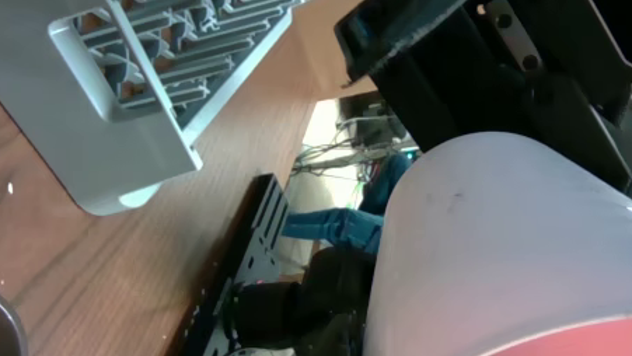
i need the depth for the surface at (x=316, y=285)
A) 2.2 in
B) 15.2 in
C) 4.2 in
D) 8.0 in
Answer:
B
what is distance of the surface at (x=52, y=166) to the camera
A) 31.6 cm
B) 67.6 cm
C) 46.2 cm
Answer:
A
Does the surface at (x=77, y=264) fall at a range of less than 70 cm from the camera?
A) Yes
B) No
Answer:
A
